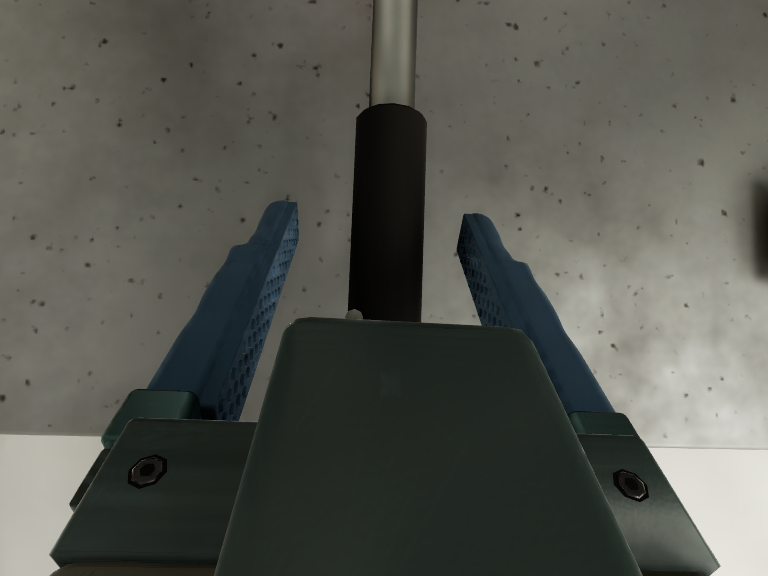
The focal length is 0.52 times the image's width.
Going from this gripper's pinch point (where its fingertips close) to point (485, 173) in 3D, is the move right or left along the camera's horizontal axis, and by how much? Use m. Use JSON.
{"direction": "right", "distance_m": 0.065}

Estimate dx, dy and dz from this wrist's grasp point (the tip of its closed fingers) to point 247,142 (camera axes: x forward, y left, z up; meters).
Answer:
(0.082, 0.081, 0.063)

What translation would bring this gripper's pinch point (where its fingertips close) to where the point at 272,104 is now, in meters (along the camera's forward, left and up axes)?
(0.085, 0.066, 0.087)

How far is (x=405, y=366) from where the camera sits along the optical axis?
45mm

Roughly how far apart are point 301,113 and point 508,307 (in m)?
0.199

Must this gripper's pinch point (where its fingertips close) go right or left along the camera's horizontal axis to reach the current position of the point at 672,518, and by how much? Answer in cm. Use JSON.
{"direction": "right", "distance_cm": 4.1}

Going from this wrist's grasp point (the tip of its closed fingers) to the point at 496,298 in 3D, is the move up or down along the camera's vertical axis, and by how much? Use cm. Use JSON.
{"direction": "down", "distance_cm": 2.8}

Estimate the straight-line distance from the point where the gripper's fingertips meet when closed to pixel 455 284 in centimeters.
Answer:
9.7

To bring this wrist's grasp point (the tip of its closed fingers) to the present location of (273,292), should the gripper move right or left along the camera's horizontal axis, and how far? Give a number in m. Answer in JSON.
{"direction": "left", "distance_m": 0.031}

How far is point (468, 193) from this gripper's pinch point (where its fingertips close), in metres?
0.109

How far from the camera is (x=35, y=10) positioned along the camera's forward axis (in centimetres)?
24.7

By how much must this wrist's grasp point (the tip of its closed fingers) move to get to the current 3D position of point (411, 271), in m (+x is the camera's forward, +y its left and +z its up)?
(-0.020, -0.011, -0.019)

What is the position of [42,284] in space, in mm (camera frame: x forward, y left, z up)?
(235, 195, 2)

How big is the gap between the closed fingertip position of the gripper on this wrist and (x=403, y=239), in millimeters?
24

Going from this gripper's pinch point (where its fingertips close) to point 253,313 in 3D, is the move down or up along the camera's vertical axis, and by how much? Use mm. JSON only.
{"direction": "down", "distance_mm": 31}

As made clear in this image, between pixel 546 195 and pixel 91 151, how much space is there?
10.84 inches

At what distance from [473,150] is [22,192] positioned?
0.877 ft

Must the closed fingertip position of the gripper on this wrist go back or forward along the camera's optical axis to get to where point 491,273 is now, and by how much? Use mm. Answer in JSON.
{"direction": "back", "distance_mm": 40}

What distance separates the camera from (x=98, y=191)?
0.791ft

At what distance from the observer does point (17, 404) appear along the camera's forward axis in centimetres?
22.9
